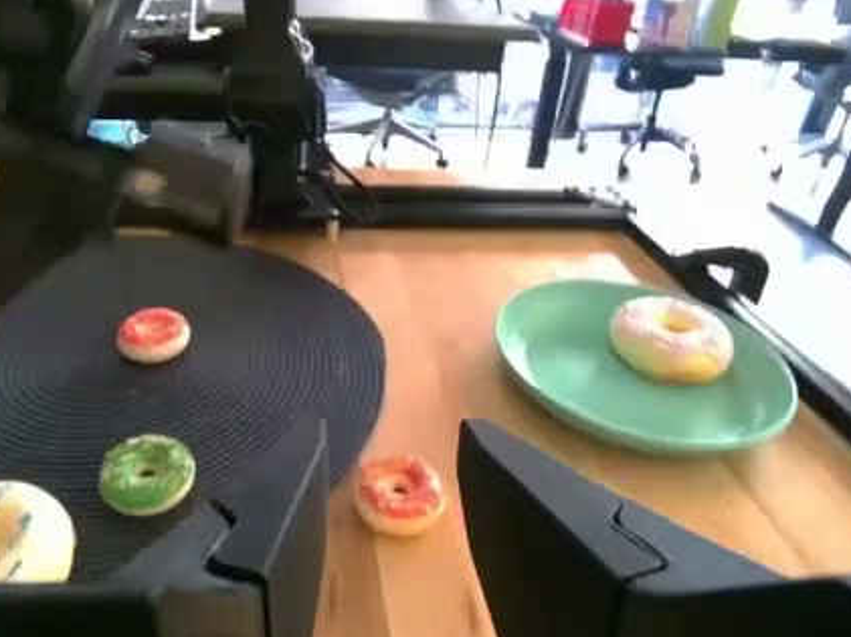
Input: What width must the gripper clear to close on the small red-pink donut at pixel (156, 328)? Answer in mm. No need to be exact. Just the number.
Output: 48
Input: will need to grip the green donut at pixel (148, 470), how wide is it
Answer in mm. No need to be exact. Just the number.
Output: 47
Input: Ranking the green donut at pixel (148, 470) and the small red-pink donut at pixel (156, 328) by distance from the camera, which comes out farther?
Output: small red-pink donut
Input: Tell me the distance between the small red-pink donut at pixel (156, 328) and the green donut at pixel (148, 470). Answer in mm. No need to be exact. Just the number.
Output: 136
